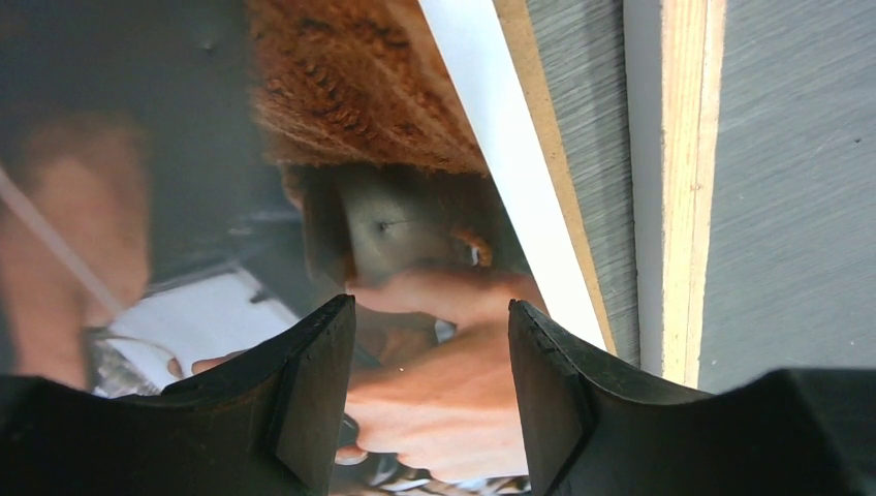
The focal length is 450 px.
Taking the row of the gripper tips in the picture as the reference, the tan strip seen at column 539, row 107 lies above it.
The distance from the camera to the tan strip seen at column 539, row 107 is 12.4 cm.
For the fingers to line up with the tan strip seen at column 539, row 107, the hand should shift 3.1 cm right.
